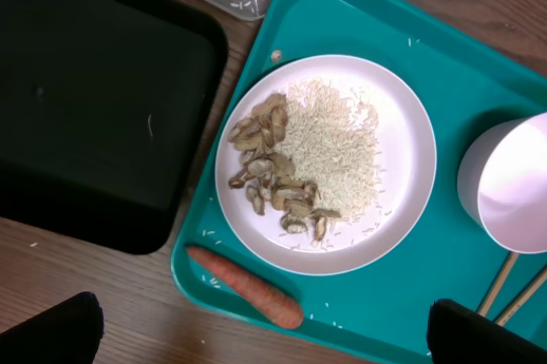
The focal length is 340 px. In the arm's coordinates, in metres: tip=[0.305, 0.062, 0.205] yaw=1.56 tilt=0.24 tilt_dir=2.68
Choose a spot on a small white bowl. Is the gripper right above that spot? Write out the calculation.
Small white bowl: at (531, 168)
Going straight down, the gripper lands at: (240, 173)
Offset right in the image ≈ 0.272 m
Offset up in the image ≈ 0.001 m
Image right, in the arm's axes = (cos(yaw), sin(yaw)) = (cos(1.56), sin(1.56)) = (0.011, 1.000)
Image up, in the arm's axes = (-sin(yaw), cos(yaw)) = (-1.000, 0.011)
Move = offset right × image right + offset up × image up = 0.272 × (0.011, 1.000) + 0.001 × (-1.000, 0.011) = (0.002, 0.272) m
Target = tip + move = (0.305, 0.062) + (0.002, 0.272) = (0.307, 0.334) m
Length of the move = √(0.002² + 0.272²) = 0.272 m
Lined up (within 0.02 m)? 0.272 ≥ 0.02, so no
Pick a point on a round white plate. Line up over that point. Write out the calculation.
Round white plate: at (360, 241)
Going straight down, the gripper lands at: (240, 173)
Offset right in the image ≈ 0.111 m
Offset up in the image ≈ -0.067 m
Image right, in the arm's axes = (cos(yaw), sin(yaw)) = (cos(1.56), sin(1.56)) = (0.011, 1.000)
Image up, in the arm's axes = (-sin(yaw), cos(yaw)) = (-1.000, 0.011)
Move = offset right × image right + offset up × image up = 0.111 × (0.011, 1.000) + (-0.067) × (-1.000, 0.011) = (0.068, 0.110) m
Target = tip + move = (0.305, 0.062) + (0.068, 0.110) = (0.373, 0.172) m
Length of the move = √(0.068² + 0.110²) = 0.129 m
Lined up before the move (within 0.02 m)? 0.129 ≥ 0.02, so no
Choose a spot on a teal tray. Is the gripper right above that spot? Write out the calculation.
Teal tray: at (479, 91)
Going straight down, the gripper lands at: (240, 173)
Offset right in the image ≈ 0.210 m
Offset up in the image ≈ 0.069 m
Image right, in the arm's axes = (cos(yaw), sin(yaw)) = (cos(1.56), sin(1.56)) = (0.011, 1.000)
Image up, in the arm's axes = (-sin(yaw), cos(yaw)) = (-1.000, 0.011)
Move = offset right × image right + offset up × image up = 0.210 × (0.011, 1.000) + 0.069 × (-1.000, 0.011) = (-0.067, 0.211) m
Target = tip + move = (0.305, 0.062) + (-0.067, 0.211) = (0.238, 0.273) m
Length of the move = √((-0.067)² + 0.211²) = 0.221 m
Lined up (within 0.02 m)? 0.221 ≥ 0.02, so no
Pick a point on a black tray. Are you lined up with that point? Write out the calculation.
Black tray: at (55, 72)
Going straight down, the gripper lands at: (240, 173)
Offset right in the image ≈ -0.142 m
Offset up in the image ≈ 0.080 m
Image right, in the arm's axes = (cos(yaw), sin(yaw)) = (cos(1.56), sin(1.56)) = (0.011, 1.000)
Image up, in the arm's axes = (-sin(yaw), cos(yaw)) = (-1.000, 0.011)
Move = offset right × image right + offset up × image up = -0.142 × (0.011, 1.000) + 0.080 × (-1.000, 0.011) = (-0.082, -0.141) m
Target = tip + move = (0.305, 0.062) + (-0.082, -0.141) = (0.223, -0.079) m
Length of the move = √((-0.082)² + (-0.141)²) = 0.163 m
Lined up (within 0.02 m)? 0.163 ≥ 0.02, so no
